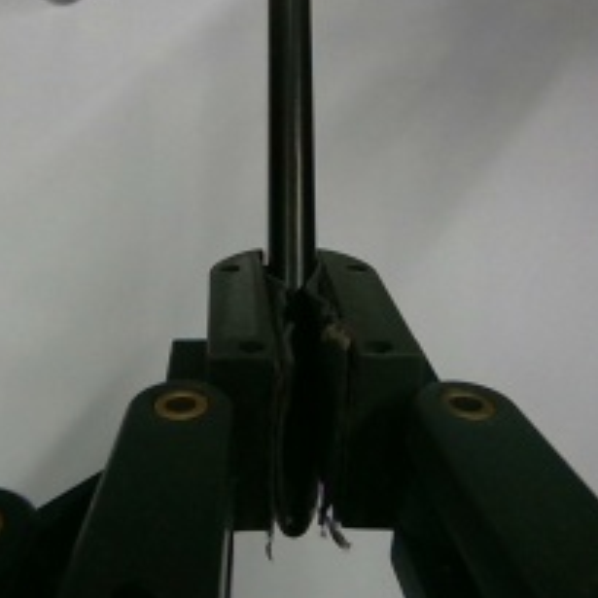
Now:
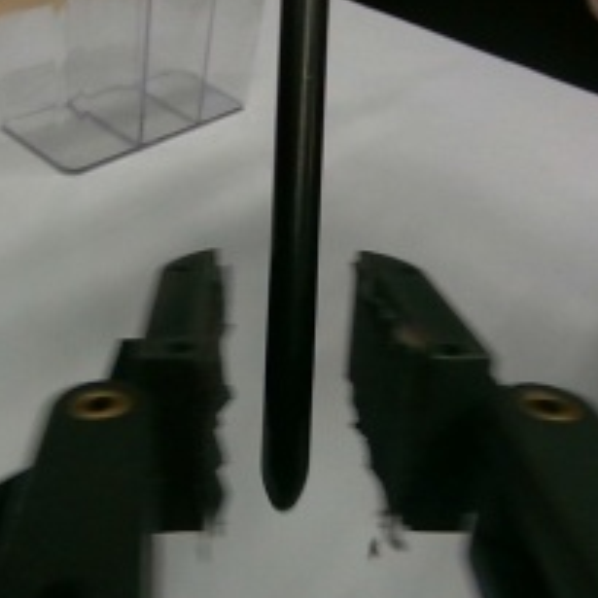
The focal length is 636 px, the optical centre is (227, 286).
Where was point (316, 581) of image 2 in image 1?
hidden
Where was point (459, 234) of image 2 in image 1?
[508, 14]
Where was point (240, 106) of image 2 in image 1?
out of view
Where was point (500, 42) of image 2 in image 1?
out of view
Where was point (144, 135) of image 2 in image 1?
out of view
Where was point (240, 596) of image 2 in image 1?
hidden
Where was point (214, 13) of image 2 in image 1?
out of view
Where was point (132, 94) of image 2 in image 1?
out of view
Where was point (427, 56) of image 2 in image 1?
out of view
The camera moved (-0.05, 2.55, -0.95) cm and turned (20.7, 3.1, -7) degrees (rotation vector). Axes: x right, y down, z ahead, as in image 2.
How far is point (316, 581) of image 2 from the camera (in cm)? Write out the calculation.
Match in image 1: hidden, so can't triangulate
Depth ≈ 16.6 cm
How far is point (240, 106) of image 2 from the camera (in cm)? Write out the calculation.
Match in image 1: out of view, so can't triangulate
Depth ≈ 35.9 cm
